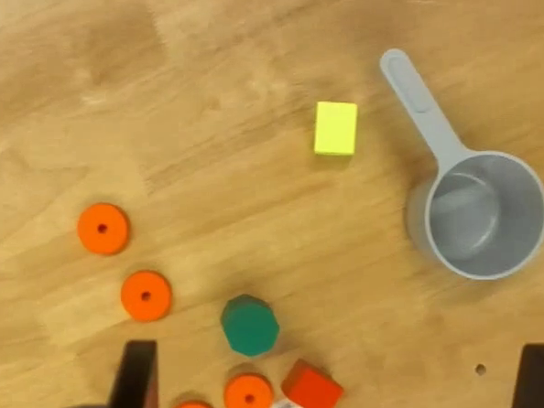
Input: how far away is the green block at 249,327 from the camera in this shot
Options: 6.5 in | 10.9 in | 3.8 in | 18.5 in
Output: 18.5 in
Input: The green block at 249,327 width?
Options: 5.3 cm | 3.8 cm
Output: 3.8 cm
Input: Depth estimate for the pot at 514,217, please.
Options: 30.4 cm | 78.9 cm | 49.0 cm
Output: 49.0 cm
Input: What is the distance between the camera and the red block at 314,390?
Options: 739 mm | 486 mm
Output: 486 mm
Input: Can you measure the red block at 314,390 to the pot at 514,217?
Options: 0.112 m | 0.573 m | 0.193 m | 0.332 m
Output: 0.193 m
